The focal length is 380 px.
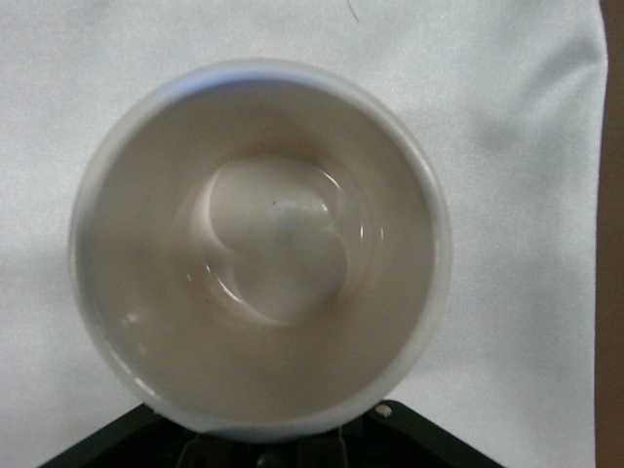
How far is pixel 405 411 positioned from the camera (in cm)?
11.2

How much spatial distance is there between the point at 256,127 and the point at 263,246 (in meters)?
0.053

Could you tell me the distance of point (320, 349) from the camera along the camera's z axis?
173mm

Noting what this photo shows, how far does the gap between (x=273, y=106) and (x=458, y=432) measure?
0.578 feet

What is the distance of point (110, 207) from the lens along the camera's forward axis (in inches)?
5.32

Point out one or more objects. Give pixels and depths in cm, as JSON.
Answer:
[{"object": "mug", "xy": [258, 245], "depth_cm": 17.3}]

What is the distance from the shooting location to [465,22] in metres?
0.165

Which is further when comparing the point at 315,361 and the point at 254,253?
the point at 254,253

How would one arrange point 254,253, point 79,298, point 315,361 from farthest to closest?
point 254,253 > point 315,361 > point 79,298

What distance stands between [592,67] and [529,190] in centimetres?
5.7

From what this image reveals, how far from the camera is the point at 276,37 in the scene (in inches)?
6.60

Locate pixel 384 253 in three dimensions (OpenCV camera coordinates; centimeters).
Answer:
(3.3, 0.9, 17.7)

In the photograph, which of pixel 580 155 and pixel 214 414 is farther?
pixel 580 155

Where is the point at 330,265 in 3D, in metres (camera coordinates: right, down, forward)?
(0.007, 0.014, 0.175)

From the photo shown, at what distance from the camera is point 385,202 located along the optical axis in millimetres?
176

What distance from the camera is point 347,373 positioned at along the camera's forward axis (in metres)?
0.170

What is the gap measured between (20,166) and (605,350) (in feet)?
0.959

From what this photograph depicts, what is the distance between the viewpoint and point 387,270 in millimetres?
178
